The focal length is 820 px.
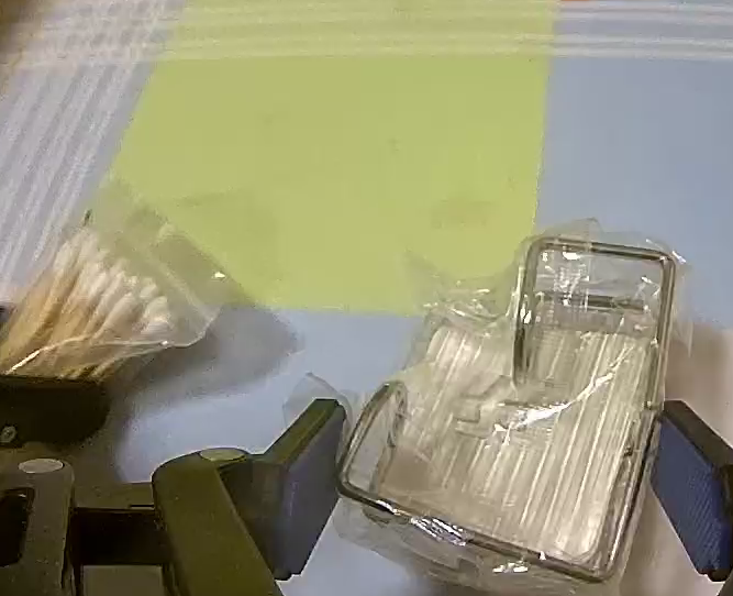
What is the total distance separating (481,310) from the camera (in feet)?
0.496

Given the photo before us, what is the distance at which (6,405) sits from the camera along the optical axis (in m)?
0.188

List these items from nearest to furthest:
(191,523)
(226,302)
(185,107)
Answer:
(191,523)
(226,302)
(185,107)

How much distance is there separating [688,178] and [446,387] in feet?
0.401

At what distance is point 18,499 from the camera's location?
85 mm

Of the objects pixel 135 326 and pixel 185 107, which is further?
pixel 185 107

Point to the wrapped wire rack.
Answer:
(534, 406)

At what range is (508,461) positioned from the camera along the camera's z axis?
0.133 m

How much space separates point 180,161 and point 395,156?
75 millimetres

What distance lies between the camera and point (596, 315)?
0.143 metres

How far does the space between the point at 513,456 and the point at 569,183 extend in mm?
120

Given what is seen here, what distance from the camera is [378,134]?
0.839 feet

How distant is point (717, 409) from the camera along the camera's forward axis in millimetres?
191

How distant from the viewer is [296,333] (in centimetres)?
22.9

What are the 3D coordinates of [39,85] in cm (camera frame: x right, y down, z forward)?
(-13.6, -8.2, 30.8)

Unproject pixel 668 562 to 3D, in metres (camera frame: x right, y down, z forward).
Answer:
(0.067, 0.062, 0.171)

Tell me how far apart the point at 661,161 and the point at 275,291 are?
11.9 centimetres

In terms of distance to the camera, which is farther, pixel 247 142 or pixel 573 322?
pixel 247 142
